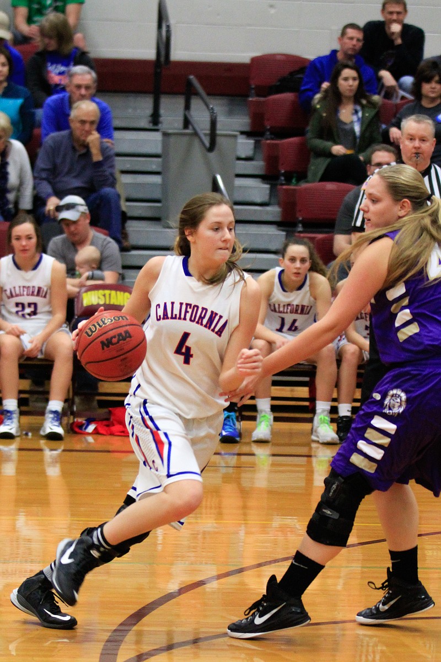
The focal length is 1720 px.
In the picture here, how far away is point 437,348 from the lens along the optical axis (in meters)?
5.68

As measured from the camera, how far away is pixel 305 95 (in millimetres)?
17422

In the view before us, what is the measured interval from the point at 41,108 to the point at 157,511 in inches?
473

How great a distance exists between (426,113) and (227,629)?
9.72 m

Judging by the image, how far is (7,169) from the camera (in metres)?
14.6

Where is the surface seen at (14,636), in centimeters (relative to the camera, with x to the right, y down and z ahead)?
(-69, 102, 573)

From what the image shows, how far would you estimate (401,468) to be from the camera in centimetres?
568

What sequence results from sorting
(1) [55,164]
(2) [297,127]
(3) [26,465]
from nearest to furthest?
(3) [26,465]
(1) [55,164]
(2) [297,127]

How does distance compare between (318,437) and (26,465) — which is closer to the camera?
(26,465)

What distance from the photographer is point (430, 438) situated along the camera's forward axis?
5629 millimetres

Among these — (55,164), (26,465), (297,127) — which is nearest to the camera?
(26,465)

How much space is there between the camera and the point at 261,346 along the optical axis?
12297 millimetres

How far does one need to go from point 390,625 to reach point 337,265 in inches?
52.4

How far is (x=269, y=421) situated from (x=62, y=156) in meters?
3.85

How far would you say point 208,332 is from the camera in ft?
20.2

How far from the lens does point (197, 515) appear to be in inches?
344

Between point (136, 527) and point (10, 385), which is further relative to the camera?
point (10, 385)

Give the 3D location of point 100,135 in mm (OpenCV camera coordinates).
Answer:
(-1106, -1803, 15859)

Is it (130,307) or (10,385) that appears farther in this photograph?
(10,385)

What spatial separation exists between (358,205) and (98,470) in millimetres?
2679

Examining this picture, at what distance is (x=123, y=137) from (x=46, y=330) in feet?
21.3

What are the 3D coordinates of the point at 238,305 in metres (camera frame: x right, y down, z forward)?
(0.06, -0.09, 6.23)

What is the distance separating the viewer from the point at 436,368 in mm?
5625
